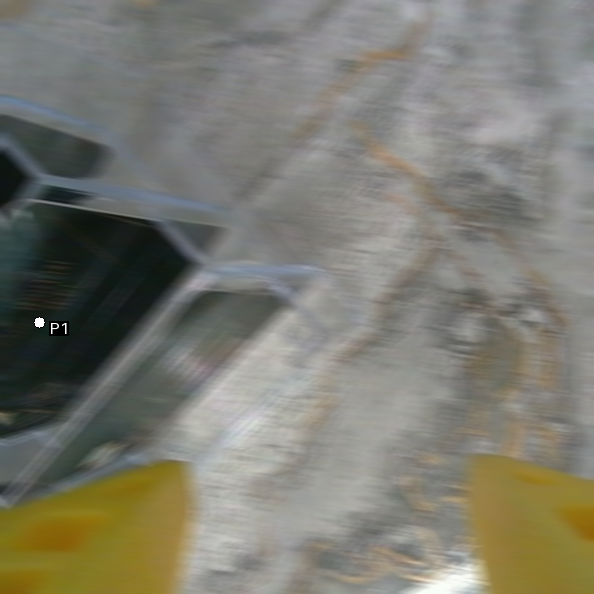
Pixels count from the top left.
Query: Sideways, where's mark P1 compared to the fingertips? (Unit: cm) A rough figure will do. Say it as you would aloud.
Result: six centimetres to the left
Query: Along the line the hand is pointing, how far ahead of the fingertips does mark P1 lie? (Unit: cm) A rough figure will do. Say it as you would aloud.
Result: two centimetres
